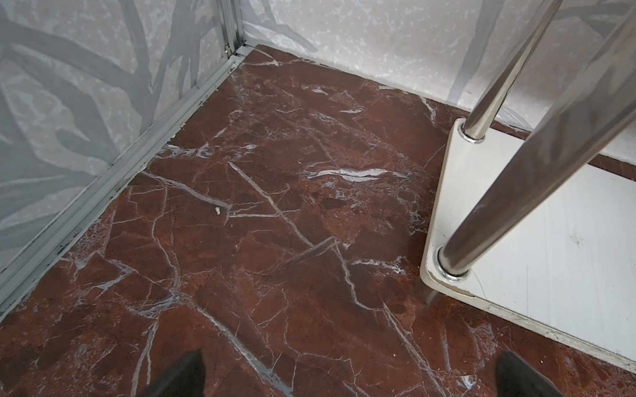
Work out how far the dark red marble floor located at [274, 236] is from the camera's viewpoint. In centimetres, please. 30.9 centimetres
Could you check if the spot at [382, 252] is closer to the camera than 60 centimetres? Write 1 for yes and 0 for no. 1
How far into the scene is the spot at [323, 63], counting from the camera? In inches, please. 19.2 inches
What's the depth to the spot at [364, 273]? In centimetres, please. 29.0 centimetres
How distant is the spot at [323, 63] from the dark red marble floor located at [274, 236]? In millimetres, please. 309 millimetres
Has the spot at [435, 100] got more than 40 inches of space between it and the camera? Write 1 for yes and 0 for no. 0
